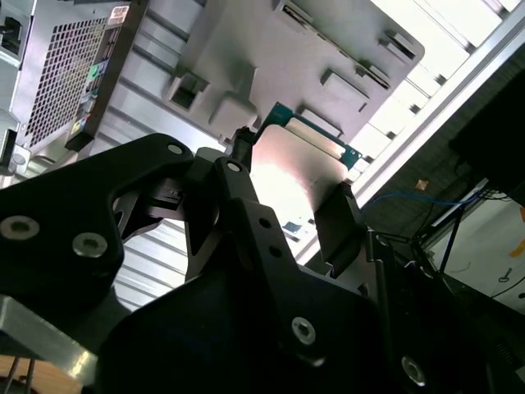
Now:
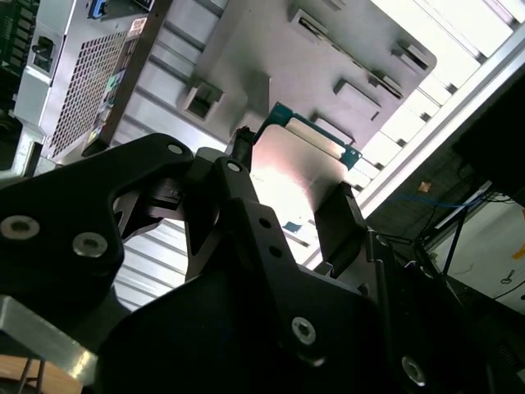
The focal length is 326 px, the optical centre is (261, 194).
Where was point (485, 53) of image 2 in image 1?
[474, 43]
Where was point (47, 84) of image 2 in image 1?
[16, 68]
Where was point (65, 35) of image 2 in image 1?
[32, 16]
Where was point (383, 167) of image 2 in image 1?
[373, 160]
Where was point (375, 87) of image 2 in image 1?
[362, 77]
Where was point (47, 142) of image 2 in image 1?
[21, 130]
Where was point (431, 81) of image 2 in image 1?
[419, 72]
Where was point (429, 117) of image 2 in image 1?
[418, 109]
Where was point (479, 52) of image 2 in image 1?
[468, 42]
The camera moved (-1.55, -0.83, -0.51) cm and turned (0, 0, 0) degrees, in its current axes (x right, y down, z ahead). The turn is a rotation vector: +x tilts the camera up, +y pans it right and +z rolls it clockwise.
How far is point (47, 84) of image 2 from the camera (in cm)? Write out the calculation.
Match in image 1: (16, 68)
Lens distortion: small
Corrected for the turn = (16, 68) rotated by (0, 0, 0) degrees = (16, 68)
Shift in x = 16 − 47 = -31 px
Pixels from centre = 16 − 261 = -245 px
Depth = (focal length × move right − pixels from centre × move ahead) / shift = (326 × (-1.55) − (-245) × (-0.51)) / (-31) = (-505.3 − 124.95) / (-31) = -630.25 / (-31) = 20.3 cm
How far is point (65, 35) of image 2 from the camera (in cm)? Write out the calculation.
Match in image 1: (32, 16)
Lens distortion: small
Corrected for the turn = (32, 16) rotated by (0, 0, 0) degrees = (32, 16)
Shift in x = 32 − 65 = -33 px
Pixels from centre = 32 − 261 = -229 px
Depth = (focal length × move right − pixels from centre × move ahead) / shift = (326 × (-1.55) − (-229) × (-0.51)) / (-33) = (-505.3 − 116.79) / (-33) = -622.09 / (-33) = 18.9 cm
